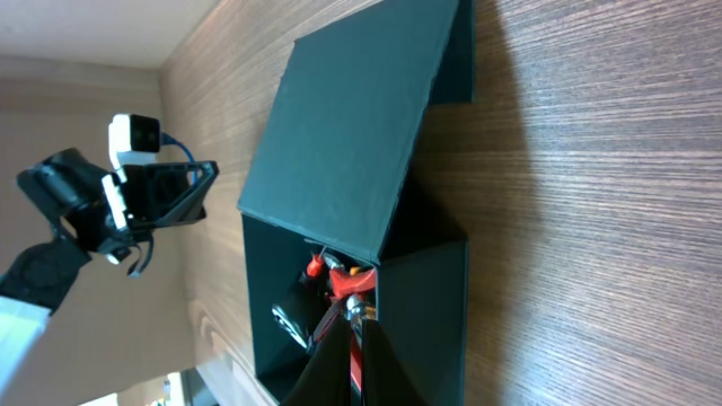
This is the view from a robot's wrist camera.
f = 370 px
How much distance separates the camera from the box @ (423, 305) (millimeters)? 221mm.
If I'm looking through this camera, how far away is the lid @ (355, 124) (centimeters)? 24.1cm.
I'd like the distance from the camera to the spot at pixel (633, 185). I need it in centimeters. 16.7cm.
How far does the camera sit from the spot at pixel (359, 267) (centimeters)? 31.0cm.
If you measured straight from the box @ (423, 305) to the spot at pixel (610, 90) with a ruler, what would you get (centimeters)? 14.8cm.
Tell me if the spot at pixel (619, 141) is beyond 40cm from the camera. Nope.
